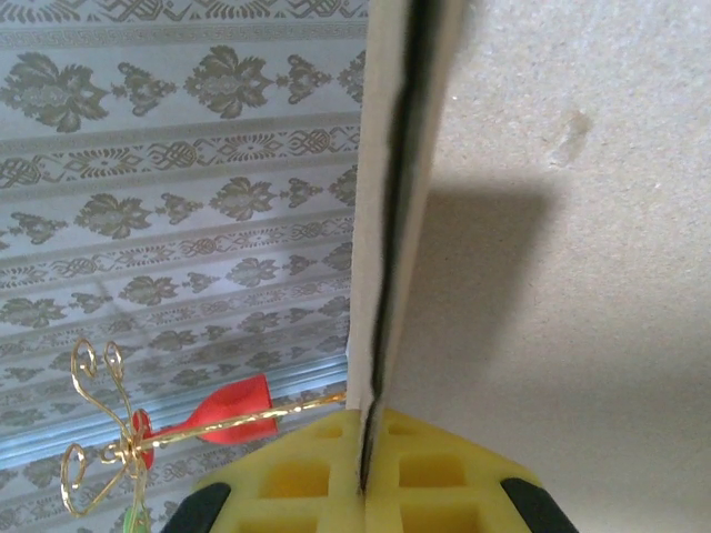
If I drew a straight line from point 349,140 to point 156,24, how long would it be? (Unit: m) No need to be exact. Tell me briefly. approx 0.21 m
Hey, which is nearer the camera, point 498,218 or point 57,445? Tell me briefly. Going with point 498,218.
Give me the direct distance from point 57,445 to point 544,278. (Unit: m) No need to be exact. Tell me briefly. 0.93 m or so.
